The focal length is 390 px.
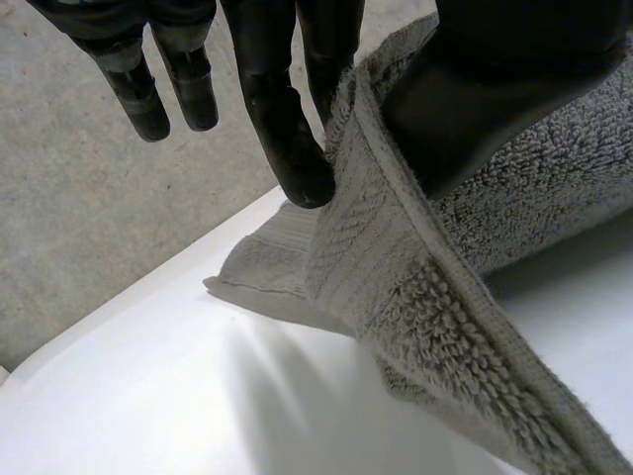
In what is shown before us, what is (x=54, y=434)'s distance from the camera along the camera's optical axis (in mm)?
315

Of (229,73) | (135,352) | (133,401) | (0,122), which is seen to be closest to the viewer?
(133,401)

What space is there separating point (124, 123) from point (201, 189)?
0.505 feet

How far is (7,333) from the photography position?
0.588 meters

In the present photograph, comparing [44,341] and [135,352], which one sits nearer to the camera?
[135,352]

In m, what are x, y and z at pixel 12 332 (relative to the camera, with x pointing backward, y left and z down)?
(-0.590, 0.468, 0.140)

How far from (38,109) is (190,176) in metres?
0.228

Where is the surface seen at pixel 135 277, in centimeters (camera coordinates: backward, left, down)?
(-64.6, 30.3, 6.2)

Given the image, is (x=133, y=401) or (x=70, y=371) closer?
(x=133, y=401)

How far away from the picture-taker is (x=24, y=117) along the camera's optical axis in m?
0.550

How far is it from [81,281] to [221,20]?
0.479 m

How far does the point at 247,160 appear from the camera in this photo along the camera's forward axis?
68.9 centimetres

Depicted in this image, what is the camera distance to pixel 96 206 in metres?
0.607

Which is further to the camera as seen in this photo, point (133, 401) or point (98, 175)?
point (98, 175)

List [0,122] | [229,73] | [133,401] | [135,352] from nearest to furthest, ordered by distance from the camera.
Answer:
1. [133,401]
2. [135,352]
3. [0,122]
4. [229,73]

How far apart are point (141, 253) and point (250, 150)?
255 mm

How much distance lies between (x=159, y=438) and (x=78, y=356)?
0.899ft

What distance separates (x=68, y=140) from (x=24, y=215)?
0.425ft

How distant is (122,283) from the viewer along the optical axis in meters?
0.640

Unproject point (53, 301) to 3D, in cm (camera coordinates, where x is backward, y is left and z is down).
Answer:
(-60.6, 41.5, 9.5)

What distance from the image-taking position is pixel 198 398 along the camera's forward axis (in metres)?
0.253

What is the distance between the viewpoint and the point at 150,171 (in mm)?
629

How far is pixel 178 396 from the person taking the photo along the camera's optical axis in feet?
0.876
